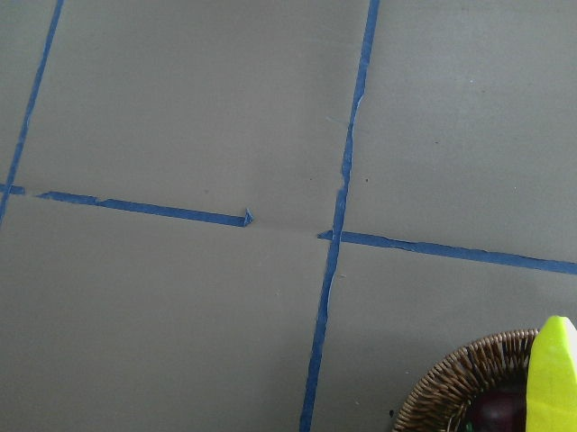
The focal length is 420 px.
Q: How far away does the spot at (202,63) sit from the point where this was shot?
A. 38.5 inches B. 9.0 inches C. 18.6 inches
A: C
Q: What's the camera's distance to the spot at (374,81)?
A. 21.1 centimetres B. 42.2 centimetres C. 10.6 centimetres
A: B
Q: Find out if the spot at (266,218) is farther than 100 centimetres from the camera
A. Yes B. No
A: B
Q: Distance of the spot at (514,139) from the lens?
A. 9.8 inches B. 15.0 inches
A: B
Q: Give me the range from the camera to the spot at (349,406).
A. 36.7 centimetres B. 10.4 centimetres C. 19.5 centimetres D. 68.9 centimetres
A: A
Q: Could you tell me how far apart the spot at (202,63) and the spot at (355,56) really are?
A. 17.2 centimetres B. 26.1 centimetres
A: A
